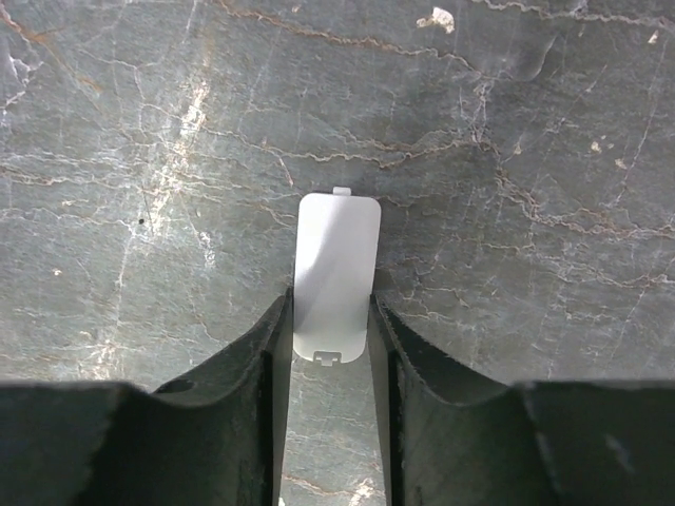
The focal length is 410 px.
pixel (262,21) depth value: 12.1 centimeters.
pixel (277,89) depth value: 12.7 centimeters.
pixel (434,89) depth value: 12.7 centimeters.
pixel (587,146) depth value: 13.2 centimeters.
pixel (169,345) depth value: 15.9 centimeters.
